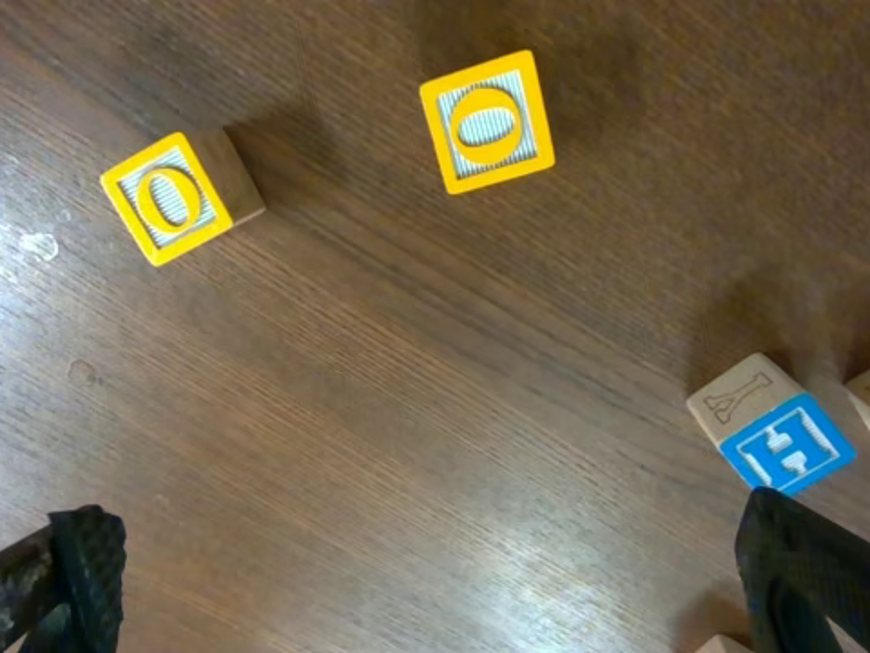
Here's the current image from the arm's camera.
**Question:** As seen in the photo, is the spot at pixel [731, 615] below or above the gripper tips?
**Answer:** The spot at pixel [731, 615] appears below the gripper tips in the photo.

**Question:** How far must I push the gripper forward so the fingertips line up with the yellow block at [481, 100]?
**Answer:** Approx. 9.3 cm.

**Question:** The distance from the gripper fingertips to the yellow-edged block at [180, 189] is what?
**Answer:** Around 12.3 cm to the yellow-edged block at [180, 189].

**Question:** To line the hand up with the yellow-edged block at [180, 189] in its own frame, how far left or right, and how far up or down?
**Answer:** Move 6.6 cm left and 3.3 cm up.

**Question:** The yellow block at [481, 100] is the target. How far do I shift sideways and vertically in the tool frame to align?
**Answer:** Move the gripper 1.9 cm right and 5.8 cm up.

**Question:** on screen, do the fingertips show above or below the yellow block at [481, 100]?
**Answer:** In the frame, the fingertips are below the yellow block at [481, 100].

